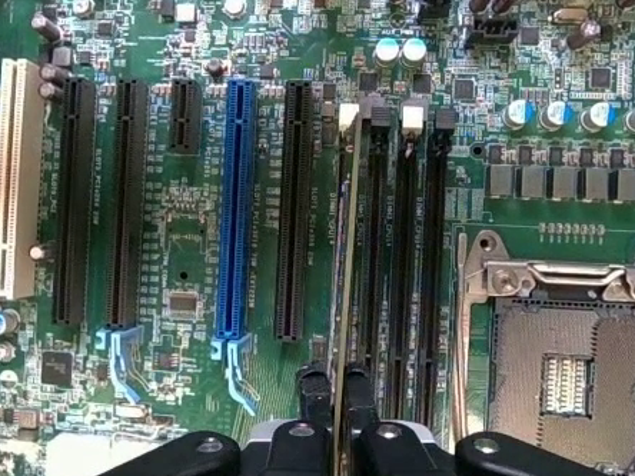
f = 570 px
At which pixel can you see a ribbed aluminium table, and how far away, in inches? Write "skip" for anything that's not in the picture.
skip
is there an empty CPU socket here
Yes or no?
yes
Estimate the camera's range to the motherboard at (183, 272). Write "skip" for anything that's not in the picture.
8.0 in
